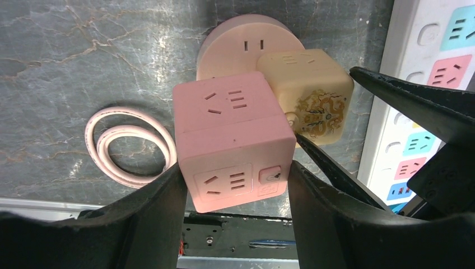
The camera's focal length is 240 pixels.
Do you know how wide the pink cube socket is? Use meters. Return JSON.
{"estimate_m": 0.056}
